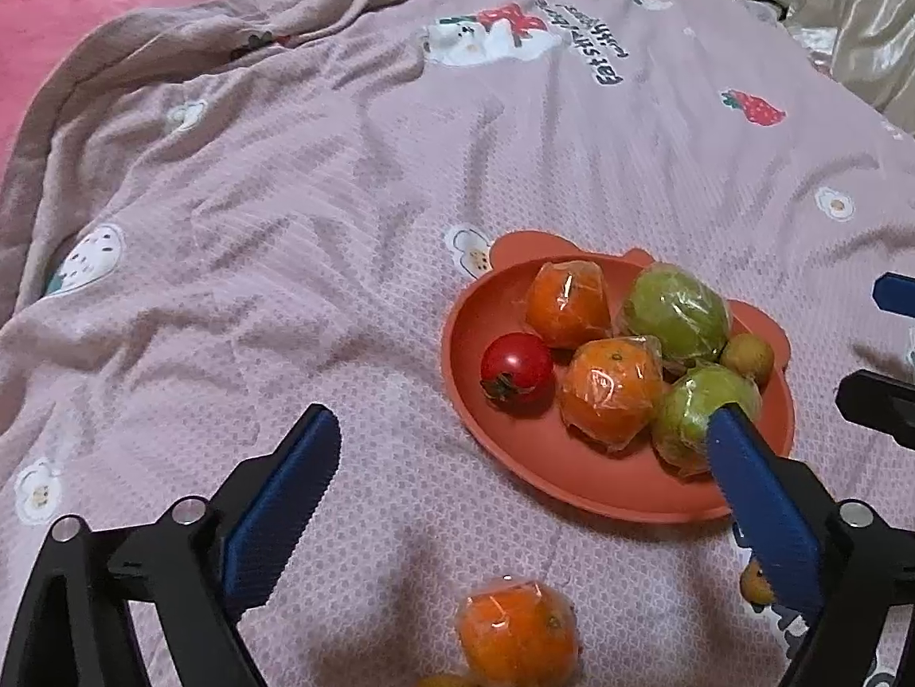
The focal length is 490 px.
camera to the green fruit at (709,386) distance pls
Answer in a sentence.
Answer: The green fruit at (709,386) lies at roughly 17.7 cm from the camera.
Jaw opening for the red tomato-like fruit at (518,361)? Answer in a sentence.
Answer: The real-world width of the red tomato-like fruit at (518,361) is close to 2.9 cm.
Could you figure out which of the red tomato-like fruit at (518,361) and the orange at (518,634) is farther away? Answer in a sentence.
Answer: From the camera's viewpoint, the farther of the red tomato-like fruit at (518,361) and the orange at (518,634) is the red tomato-like fruit.
